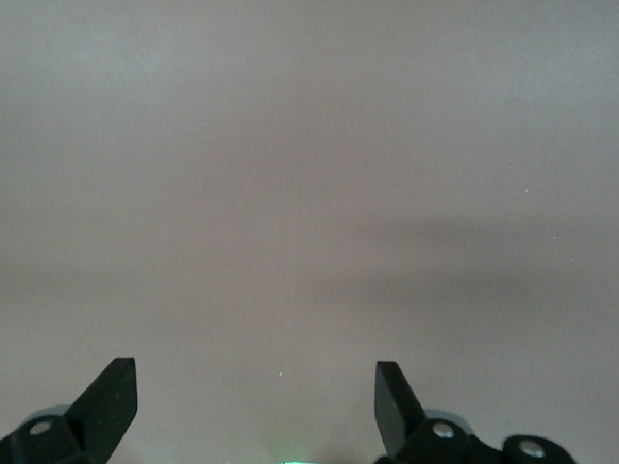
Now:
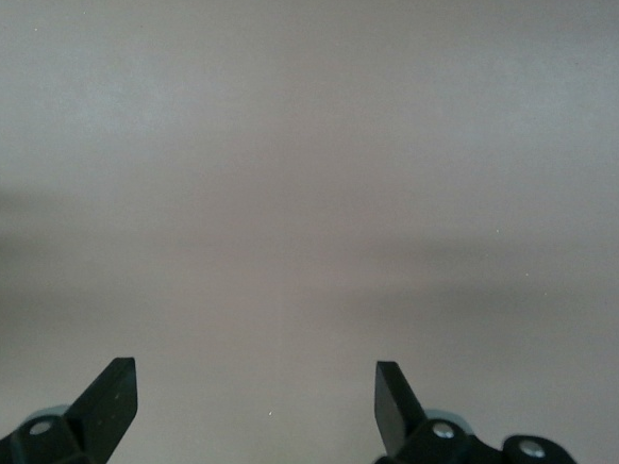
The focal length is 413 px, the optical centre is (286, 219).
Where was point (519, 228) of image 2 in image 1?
[549, 188]
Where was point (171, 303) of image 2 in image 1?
[179, 259]
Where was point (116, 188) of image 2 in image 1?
[121, 135]
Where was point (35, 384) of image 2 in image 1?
[39, 339]
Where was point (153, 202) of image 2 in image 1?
[161, 151]
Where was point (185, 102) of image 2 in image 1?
[196, 42]
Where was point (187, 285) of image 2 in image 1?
[196, 240]
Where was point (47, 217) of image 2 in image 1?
[48, 165]
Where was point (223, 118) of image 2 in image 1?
[237, 60]
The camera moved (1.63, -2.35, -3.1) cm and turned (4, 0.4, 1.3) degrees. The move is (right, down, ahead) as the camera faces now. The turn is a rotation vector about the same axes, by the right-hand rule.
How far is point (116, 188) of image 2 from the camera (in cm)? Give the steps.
Match in image 1: (121, 135)
Lens distortion: small
Without the rotation = (121, 135) rotated by (-4, -0.4, -1.3) degrees = (118, 168)
Parallax in y = 168 - 188 = -20 px
Pixels from centre = 168 - 219 = -51 px
Depth = (focal length · move down - pixels from centre · move ahead) / parallax = (413 · (-2.35) - (-51) · (-3.1)) / (-20) = (-970.55 - 158.1) / (-20) = -1128.65 / (-20) = 56.4 cm
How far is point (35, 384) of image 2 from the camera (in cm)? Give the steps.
Match in image 1: (39, 339)
Lens distortion: small
Without the rotation = (39, 339) rotated by (-4, -0.4, -1.3) degrees = (32, 377)
Parallax in y = 377 - 384 = -7 px, too small to triangulate
Depth ≈ 61.4 cm
